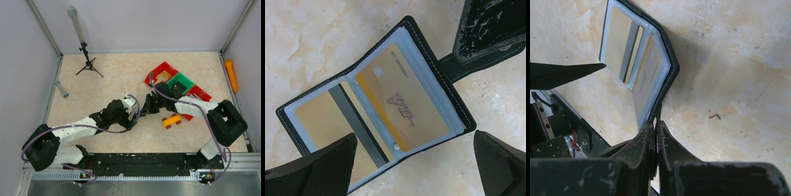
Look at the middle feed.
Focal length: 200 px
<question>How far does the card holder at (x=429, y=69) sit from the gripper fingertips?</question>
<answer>0.051 metres in a straight line.</answer>
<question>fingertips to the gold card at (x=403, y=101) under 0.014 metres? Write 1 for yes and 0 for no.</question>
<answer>0</answer>
